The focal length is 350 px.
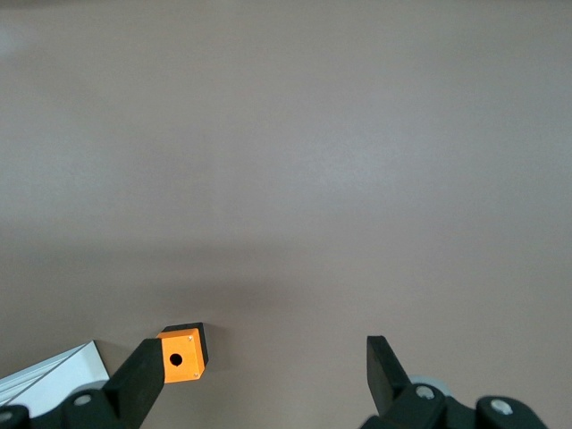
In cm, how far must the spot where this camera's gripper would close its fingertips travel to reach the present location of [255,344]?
51.5

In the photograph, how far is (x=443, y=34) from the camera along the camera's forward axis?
0.59 meters

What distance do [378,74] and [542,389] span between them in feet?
2.13

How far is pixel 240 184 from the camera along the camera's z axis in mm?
624

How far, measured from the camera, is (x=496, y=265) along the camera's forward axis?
0.62 meters

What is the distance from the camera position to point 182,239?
0.63 metres

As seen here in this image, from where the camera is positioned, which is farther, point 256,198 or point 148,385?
point 256,198

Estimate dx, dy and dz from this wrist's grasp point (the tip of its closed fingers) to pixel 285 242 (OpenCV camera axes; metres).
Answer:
(0.006, -0.011, 0.465)

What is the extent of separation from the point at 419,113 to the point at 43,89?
0.68m

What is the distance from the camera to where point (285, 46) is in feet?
1.99

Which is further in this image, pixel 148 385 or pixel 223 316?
pixel 223 316

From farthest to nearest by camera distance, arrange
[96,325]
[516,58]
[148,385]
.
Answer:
[96,325], [516,58], [148,385]

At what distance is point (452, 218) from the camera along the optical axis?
617 mm

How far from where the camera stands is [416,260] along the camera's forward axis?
2.047 feet

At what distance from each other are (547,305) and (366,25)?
1.959ft

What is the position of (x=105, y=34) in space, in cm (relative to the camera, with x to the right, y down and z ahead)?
(-32.8, -32.5, 61.3)

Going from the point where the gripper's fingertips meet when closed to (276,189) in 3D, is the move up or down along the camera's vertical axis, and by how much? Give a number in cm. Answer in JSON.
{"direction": "up", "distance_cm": 10.8}

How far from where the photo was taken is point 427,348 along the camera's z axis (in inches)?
24.99

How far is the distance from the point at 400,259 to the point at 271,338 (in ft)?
0.91

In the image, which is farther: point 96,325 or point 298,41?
point 96,325

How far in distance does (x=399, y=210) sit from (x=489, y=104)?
0.24m

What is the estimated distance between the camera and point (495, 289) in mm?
623

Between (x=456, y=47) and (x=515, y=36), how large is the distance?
0.333 ft

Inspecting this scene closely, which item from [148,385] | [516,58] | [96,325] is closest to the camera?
[148,385]

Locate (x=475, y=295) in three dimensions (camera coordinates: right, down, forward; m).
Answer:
(0.342, 0.145, 0.625)

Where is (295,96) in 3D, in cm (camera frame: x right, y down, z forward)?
(1.3, -21.0, 61.0)

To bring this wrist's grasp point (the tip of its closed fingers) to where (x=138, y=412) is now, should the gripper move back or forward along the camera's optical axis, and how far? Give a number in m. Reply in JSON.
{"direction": "back", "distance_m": 0.039}
